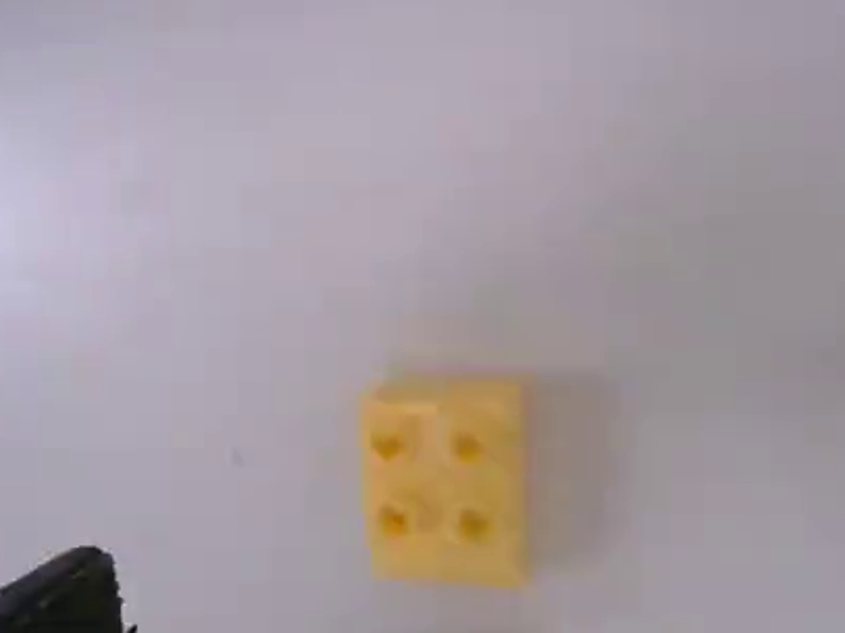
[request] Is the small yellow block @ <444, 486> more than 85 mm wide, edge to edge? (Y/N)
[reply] N
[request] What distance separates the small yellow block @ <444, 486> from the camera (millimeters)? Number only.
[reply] 169
